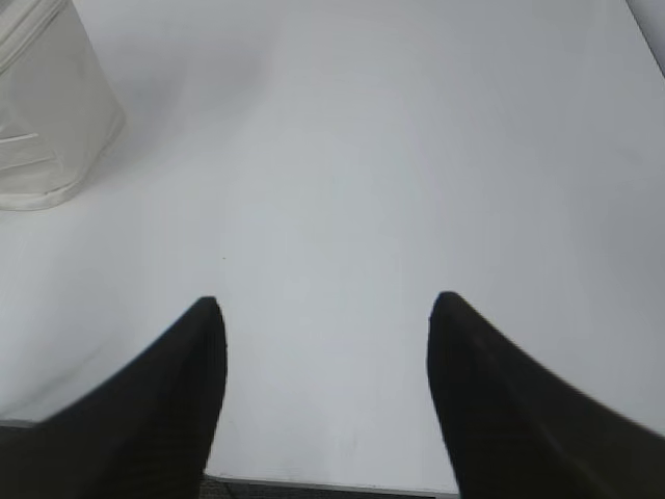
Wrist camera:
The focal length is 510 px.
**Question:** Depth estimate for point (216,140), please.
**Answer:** 19.8 in.

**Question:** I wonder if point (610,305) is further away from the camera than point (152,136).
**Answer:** No.

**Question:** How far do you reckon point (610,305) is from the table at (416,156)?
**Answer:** 8.1 in.

